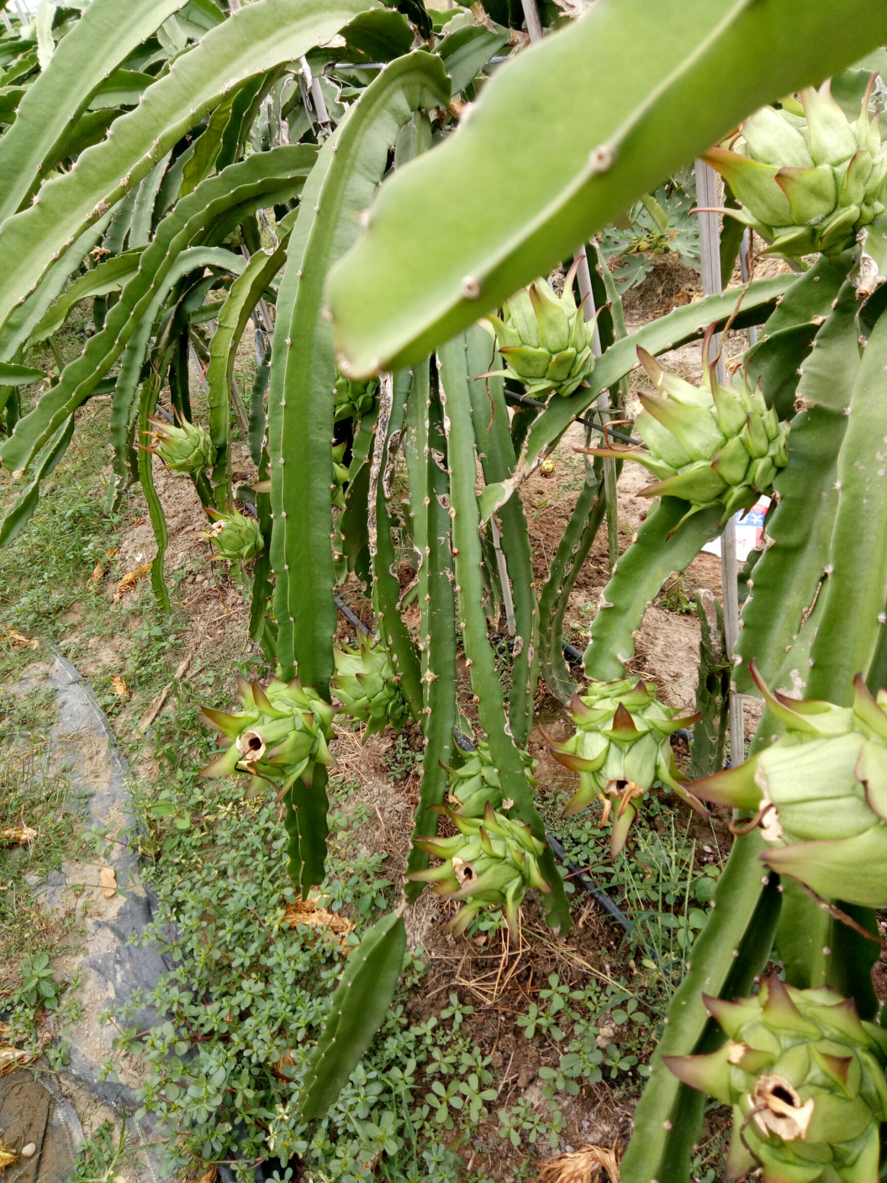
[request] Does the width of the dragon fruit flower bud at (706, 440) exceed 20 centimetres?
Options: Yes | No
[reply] No
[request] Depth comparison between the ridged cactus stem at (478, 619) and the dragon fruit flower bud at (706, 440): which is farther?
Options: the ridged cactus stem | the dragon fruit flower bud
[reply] the ridged cactus stem
